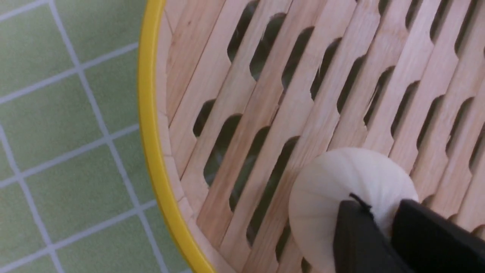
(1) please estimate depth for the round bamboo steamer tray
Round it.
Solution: approximately 0.15 m
